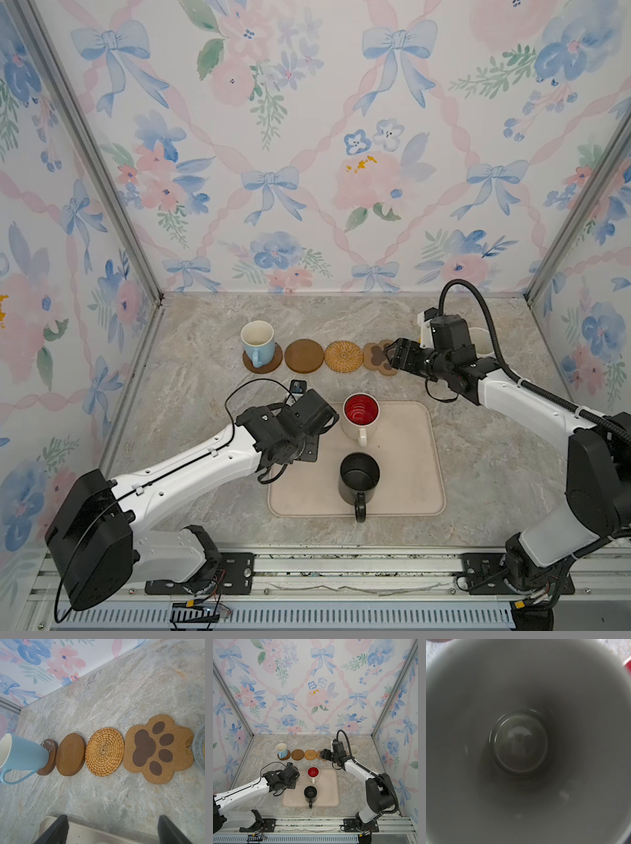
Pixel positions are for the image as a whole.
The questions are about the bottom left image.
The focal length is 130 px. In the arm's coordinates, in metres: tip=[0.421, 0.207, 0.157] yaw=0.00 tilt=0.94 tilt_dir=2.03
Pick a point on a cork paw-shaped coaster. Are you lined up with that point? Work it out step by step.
Cork paw-shaped coaster: pixel (158, 749)
Going straight down, the gripper lands at: (155, 808)
Gap right in the picture ~ 0.018 m
Gap up in the picture ~ 0.092 m
Picture right, in the arm's axes = (cos(yaw), sin(yaw)) = (cos(0.00), sin(0.00)) = (1.000, 0.000)
Picture up, in the arm's axes = (-sin(yaw), cos(yaw)) = (0.000, 1.000)
Move = gap right * picture right + gap up * picture up = 0.018 * (1.000, 0.000) + 0.092 * (0.000, 1.000) = (0.018, 0.092) m
New position = tip + move = (0.421, 0.207) + (0.018, 0.092) = (0.439, 0.299) m
Distance to move = sqrt(0.018**2 + 0.092**2) = 0.094 m
Lined up (within 0.02 m)? 0.094 >= 0.02, so no
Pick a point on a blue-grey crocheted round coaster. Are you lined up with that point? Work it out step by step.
Blue-grey crocheted round coaster: pixel (199, 743)
Going straight down, the gripper lands at: (155, 808)
Gap right in the picture ~ 0.079 m
Gap up in the picture ~ 0.089 m
Picture right, in the arm's axes = (cos(yaw), sin(yaw)) = (cos(0.00), sin(0.00)) = (1.000, 0.000)
Picture up, in the arm's axes = (-sin(yaw), cos(yaw)) = (0.000, 1.000)
Move = gap right * picture right + gap up * picture up = 0.079 * (1.000, 0.000) + 0.089 * (0.000, 1.000) = (0.079, 0.089) m
New position = tip + move = (0.421, 0.207) + (0.079, 0.089) = (0.500, 0.296) m
Distance to move = sqrt(0.079**2 + 0.089**2) = 0.119 m
Lined up (within 0.02 m)? 0.119 >= 0.02, so no
